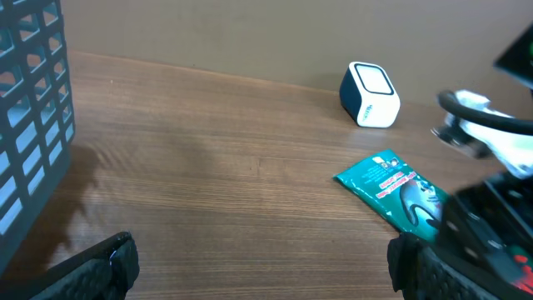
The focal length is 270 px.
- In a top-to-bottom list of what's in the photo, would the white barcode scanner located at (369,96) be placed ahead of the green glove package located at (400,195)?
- yes
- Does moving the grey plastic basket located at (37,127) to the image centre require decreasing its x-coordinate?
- no
